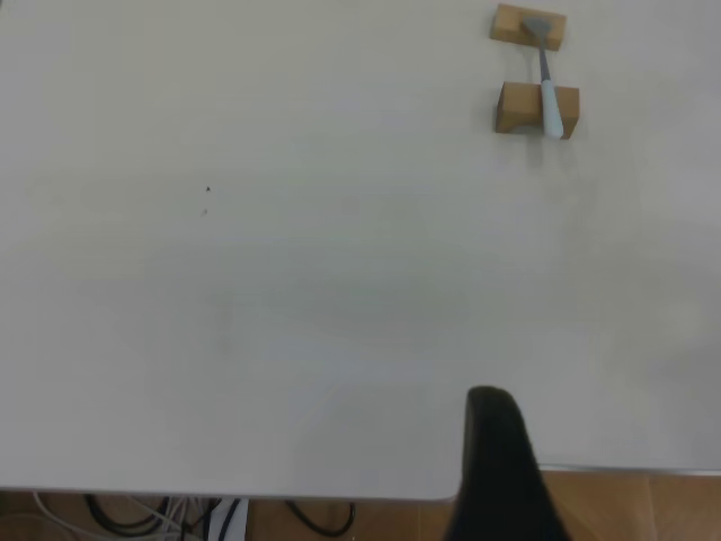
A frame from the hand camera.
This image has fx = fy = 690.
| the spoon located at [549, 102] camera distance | 55 centimetres. |
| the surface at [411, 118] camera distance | 59 centimetres. |
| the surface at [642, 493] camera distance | 141 centimetres. |
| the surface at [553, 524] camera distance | 8 centimetres. |
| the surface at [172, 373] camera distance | 50 centimetres. |
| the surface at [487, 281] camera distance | 53 centimetres. |
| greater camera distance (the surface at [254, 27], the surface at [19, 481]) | The surface at [254, 27]. |
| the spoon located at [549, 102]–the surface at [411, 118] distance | 11 centimetres. |
